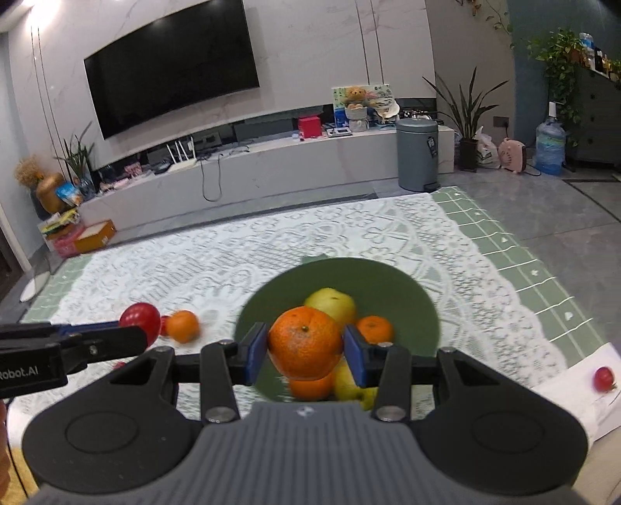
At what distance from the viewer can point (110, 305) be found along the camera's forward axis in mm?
478

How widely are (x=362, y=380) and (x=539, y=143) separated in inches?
99.34

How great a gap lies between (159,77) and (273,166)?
40.27 inches

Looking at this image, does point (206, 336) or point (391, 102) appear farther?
point (391, 102)

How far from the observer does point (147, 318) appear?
0.519 ft

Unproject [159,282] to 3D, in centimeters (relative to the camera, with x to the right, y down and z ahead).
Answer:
(-28.7, 4.1, 51.6)

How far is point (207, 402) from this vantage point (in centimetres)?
6.2

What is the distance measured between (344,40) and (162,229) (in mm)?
1733

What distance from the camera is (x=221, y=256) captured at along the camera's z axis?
551mm

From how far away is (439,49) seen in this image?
4.799 ft

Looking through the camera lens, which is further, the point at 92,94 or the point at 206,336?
the point at 92,94

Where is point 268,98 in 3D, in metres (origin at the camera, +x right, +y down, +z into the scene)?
(-0.249, -1.076, 1.692)

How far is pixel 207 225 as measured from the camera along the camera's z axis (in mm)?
1672

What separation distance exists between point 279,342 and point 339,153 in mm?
1718

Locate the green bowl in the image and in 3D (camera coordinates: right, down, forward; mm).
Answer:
[404, 284], at (107, 25, 306)

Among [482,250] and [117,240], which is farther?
[117,240]

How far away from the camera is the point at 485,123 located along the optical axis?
5.846ft

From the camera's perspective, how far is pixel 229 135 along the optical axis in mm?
1870

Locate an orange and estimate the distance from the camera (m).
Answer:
(305, 342), 0.136 m
